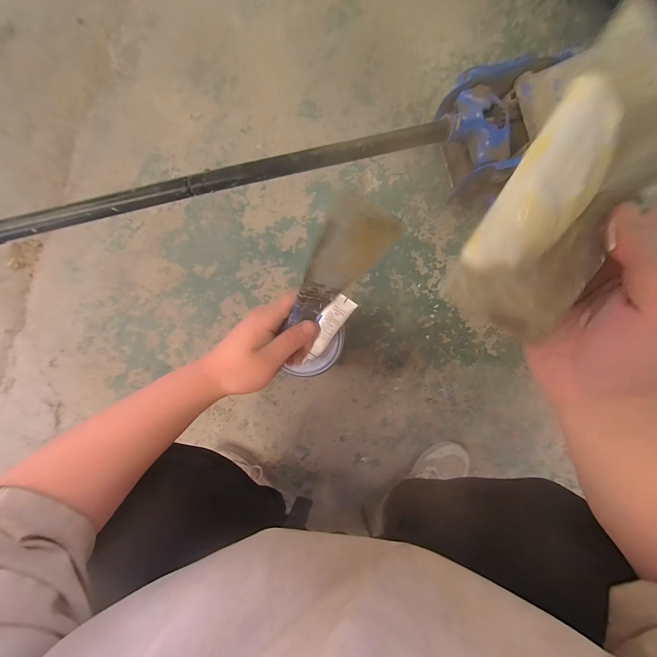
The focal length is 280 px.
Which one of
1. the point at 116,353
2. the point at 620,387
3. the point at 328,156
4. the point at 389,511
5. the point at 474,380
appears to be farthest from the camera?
the point at 116,353

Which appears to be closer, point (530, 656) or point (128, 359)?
point (530, 656)

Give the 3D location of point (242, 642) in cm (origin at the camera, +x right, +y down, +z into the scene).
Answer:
(-6.2, 22.8, 20.1)

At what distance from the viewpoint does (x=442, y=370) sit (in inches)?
27.31

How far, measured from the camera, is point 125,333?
2.509 feet

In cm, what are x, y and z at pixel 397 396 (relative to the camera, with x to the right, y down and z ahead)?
(17.6, 17.2, 70.4)

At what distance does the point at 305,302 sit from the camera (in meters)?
0.265

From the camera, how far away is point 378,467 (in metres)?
0.699

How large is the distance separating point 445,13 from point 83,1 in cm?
100.3

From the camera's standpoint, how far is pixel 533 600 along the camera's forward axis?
314 millimetres

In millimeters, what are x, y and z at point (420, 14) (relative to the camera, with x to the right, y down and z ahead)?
(219, -744, 655)

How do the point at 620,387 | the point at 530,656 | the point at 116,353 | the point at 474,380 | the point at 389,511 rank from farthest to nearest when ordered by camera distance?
the point at 116,353
the point at 474,380
the point at 389,511
the point at 530,656
the point at 620,387

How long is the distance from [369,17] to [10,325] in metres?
1.330

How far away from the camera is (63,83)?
75.8 cm

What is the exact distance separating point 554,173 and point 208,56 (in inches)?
36.19

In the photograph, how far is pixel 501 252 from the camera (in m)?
0.141

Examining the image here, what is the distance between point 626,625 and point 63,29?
5.089ft

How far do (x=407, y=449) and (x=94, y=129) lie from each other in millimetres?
1159

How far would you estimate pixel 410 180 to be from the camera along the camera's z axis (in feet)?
2.131

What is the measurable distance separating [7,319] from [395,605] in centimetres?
128.1

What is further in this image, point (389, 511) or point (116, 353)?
point (116, 353)

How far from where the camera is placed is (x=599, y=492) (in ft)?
0.766
